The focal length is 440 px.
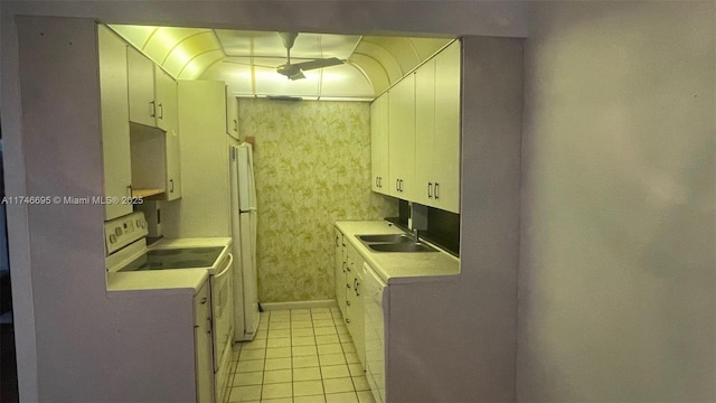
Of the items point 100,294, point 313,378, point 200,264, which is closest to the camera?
point 100,294

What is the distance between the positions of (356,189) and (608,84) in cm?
321

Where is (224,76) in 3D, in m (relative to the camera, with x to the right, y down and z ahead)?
(-1.28, -1.20, 4.22)

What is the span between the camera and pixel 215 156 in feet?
11.5

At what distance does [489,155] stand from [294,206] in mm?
2711

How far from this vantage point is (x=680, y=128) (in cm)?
137

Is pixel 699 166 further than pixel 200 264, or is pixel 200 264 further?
pixel 200 264

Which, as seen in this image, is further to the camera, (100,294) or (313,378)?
(313,378)

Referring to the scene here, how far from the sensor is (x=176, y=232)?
3488 millimetres

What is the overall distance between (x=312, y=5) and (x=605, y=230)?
1.65m

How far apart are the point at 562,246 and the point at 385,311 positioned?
3.08 feet

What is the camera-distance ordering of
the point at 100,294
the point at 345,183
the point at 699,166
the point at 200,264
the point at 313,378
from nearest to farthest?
the point at 699,166, the point at 100,294, the point at 200,264, the point at 313,378, the point at 345,183

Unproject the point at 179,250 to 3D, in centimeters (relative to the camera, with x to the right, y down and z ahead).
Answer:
(-126, 34, 310)

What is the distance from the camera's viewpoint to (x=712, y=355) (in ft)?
4.25

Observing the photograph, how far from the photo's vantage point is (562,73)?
1975 millimetres

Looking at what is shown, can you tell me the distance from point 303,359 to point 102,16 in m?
2.67

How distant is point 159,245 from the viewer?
323 centimetres

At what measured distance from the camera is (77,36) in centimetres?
200

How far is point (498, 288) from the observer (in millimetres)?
2389

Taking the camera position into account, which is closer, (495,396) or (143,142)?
(495,396)

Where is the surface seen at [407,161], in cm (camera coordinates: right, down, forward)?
(37, -29, 323)

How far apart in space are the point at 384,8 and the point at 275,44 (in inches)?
66.2

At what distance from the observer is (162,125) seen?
301cm
